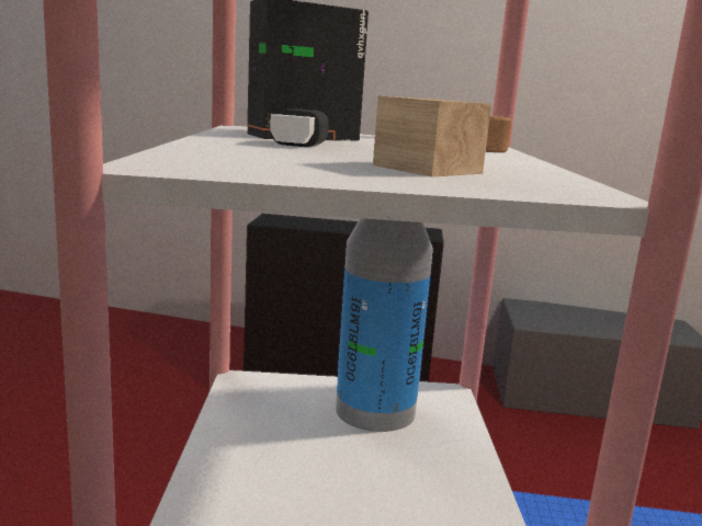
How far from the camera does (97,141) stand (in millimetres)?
225

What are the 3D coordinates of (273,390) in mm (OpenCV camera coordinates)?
(-63, 104, 521)

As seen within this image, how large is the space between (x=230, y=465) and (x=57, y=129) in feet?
0.876

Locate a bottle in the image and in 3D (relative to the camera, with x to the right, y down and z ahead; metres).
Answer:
[383,323], at (0.023, 0.042, 0.448)

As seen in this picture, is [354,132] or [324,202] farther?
[354,132]

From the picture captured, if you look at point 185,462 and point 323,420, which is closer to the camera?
point 185,462

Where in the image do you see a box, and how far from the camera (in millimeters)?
(306, 64), 404 millimeters

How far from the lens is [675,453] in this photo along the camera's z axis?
2545 mm

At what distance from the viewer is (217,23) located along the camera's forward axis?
0.469 m

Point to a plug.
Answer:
(298, 127)

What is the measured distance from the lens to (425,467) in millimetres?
430

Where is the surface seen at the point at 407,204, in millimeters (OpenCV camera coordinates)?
(21, -21, 234)

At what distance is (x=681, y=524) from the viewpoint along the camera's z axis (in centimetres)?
73.7

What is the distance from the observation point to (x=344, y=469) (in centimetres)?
42.1

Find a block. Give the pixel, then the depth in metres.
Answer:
[431,136], 0.279 metres

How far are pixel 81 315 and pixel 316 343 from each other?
2283 mm

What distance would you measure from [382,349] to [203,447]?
139 mm

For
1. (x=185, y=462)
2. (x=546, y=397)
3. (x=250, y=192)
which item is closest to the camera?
(x=250, y=192)

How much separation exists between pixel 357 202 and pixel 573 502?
26.19 inches

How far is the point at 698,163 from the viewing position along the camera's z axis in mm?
222

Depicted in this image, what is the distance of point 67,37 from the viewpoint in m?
0.210
